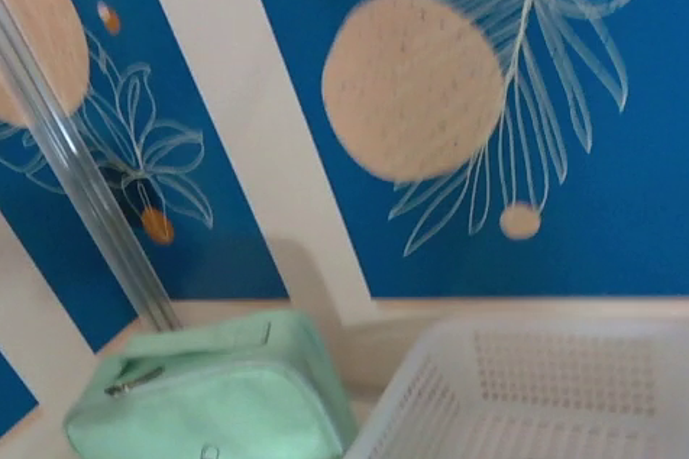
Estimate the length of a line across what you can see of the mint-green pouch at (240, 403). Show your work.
Actual span ~ 26.4 cm
Opposite edges: (71, 441), (341, 382)
Apparent span = sqrt((341 - 71)**2 + (441 - 382)**2) = 276 px
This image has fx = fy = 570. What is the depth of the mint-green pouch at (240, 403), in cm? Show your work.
Distance = focal length * actual span / apparent span = 570 * 26.4 / 276 = 54.5 cm
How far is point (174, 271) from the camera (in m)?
0.87
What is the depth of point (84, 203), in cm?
83.2
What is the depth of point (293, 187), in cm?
65.2
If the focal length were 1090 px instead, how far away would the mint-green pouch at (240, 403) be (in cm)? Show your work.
Distance = focal length * actual span / apparent span = 1090 * 26.4 / 276 = 104.3 cm
